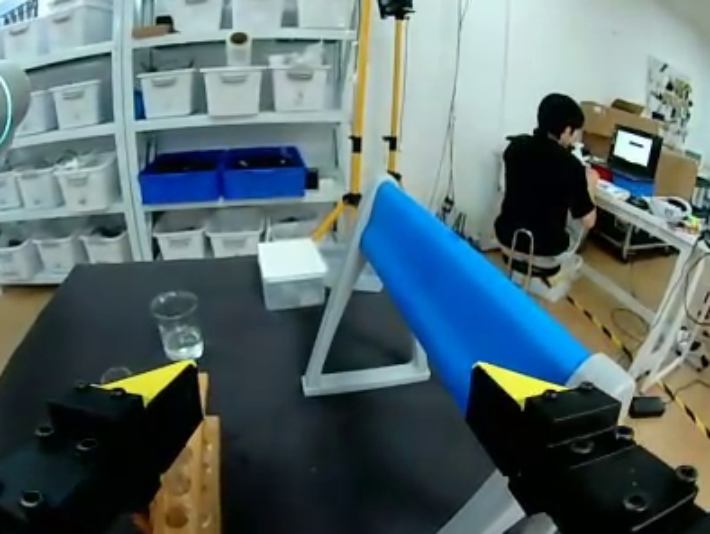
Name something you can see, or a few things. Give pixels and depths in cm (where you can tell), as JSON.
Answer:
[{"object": "glass beaker", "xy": [177, 323]}, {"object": "white box", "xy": [291, 273], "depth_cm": 60.1}]

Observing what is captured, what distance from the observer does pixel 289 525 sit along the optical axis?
0.295 metres

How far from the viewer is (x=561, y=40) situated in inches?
92.12

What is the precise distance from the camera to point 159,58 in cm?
175.2

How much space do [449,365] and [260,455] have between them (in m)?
0.270

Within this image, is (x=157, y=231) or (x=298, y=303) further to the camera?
(x=157, y=231)

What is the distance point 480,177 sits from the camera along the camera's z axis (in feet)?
8.868

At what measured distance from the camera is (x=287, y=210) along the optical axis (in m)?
2.265

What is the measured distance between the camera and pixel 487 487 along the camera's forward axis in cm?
14.2

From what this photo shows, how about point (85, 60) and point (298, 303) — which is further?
point (85, 60)

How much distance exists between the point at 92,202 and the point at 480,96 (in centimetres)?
254.7

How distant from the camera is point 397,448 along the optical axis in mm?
387

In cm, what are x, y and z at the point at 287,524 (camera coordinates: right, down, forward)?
(-6.0, 24.5, 29.7)

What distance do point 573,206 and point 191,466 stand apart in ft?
5.523

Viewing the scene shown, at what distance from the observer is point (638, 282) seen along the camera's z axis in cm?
227.5

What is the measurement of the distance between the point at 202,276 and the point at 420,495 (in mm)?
555

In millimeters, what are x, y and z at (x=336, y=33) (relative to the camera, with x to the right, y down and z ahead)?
(-81, -1106, 1566)
